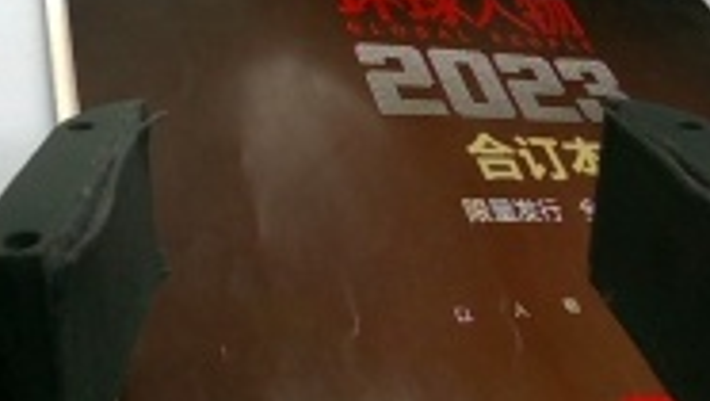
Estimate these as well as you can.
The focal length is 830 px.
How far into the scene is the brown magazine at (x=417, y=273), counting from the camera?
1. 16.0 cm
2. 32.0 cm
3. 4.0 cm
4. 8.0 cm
1
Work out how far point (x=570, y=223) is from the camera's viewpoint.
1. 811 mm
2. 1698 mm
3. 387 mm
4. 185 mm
4
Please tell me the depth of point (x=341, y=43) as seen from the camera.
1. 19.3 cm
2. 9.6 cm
1
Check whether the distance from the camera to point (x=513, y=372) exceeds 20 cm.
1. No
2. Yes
1
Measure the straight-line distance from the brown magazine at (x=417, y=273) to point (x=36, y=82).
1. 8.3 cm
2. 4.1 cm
1
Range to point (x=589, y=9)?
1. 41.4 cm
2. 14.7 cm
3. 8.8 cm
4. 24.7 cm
4
